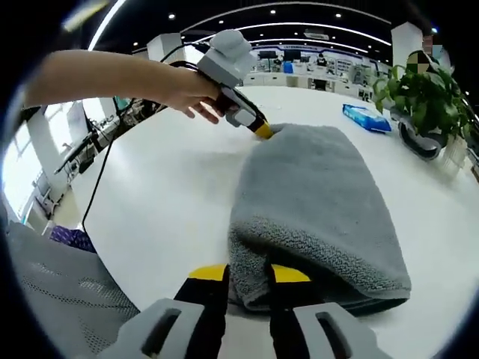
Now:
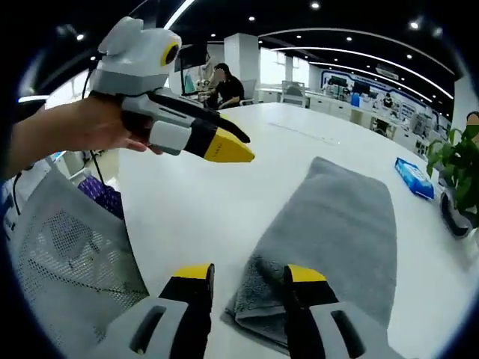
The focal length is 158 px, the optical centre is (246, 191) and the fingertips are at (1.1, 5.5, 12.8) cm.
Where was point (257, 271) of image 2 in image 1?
[241, 244]
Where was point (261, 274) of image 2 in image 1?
[247, 245]
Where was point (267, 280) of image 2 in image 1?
[256, 249]
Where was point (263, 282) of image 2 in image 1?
[254, 253]
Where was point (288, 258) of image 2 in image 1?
[269, 217]
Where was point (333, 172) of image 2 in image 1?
[284, 130]
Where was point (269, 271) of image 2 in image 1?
[254, 237]
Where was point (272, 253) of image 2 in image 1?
[251, 218]
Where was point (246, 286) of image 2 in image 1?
[238, 265]
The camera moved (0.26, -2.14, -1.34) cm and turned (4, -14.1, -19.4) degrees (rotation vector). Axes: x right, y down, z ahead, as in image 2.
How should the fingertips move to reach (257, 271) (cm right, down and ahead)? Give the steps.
Match in image 1: (241, 244)
Lens distortion: too large to triangulate
Depth: about 15.0 cm
Right of the camera: about 1.1 cm
Down from the camera: about 8.4 cm
From the fingertips = (right, down, depth) - fingertips = (1.1, 8.4, 15.0) - (1.1, 5.5, 12.8) = (0.0, 2.9, 2.2) cm
Between the fingers? no
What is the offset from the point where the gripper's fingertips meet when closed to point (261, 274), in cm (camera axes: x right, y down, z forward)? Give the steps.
Match in image 1: (247, 245)
Lens distortion: too large to triangulate
Depth: about 14.5 cm
Right of the camera: about 1.6 cm
Down from the camera: about 8.5 cm
From the fingertips = (right, down, depth) - fingertips = (1.6, 8.5, 14.5) - (1.1, 5.5, 12.8) = (0.5, 3.0, 1.7) cm
Between the fingers? no
